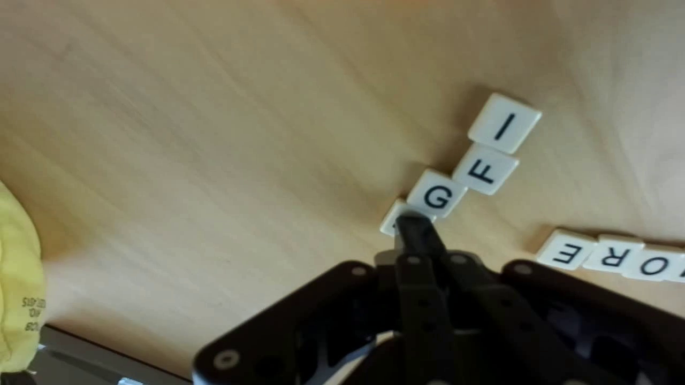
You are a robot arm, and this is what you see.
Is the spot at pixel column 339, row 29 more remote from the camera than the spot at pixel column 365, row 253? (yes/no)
No.
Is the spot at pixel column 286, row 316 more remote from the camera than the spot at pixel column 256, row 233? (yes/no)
No.
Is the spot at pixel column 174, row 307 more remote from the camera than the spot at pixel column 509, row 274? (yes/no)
Yes.
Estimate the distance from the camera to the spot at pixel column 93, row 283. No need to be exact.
About 22 cm.
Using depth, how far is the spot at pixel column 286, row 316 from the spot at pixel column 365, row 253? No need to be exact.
About 9 cm.
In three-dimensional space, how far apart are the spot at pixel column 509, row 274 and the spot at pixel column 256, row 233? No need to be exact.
About 11 cm.
